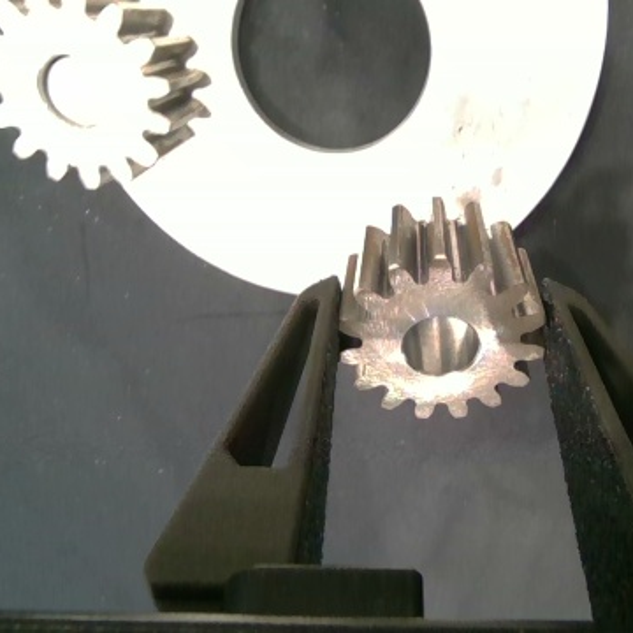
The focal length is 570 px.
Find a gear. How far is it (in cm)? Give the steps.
Location: (443, 305)
Endpoints: (341, 308), (542, 308)
Size in pixels = 542 − 341 = 201 px
Physical size ≈ 3.8 cm
Distance from the camera = focal length × physical size / size in pixels = 570 × 3.8 / 201 = 10.8 cm
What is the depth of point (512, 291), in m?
0.106
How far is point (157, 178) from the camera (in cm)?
15.9
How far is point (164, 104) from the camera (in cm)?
13.0
